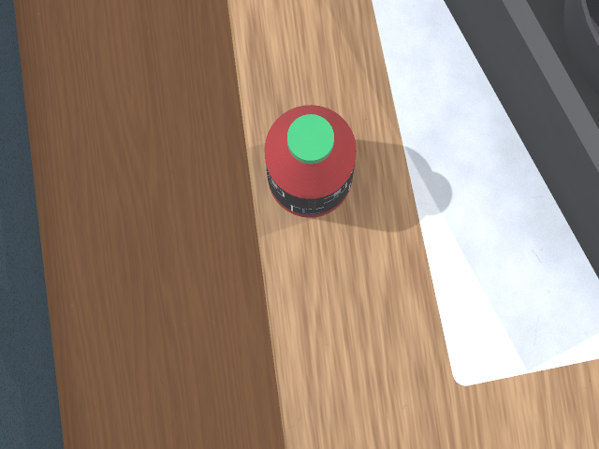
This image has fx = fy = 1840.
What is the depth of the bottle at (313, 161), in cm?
120.6
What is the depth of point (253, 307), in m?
2.049
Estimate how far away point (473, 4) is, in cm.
125.1
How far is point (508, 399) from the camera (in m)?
1.300
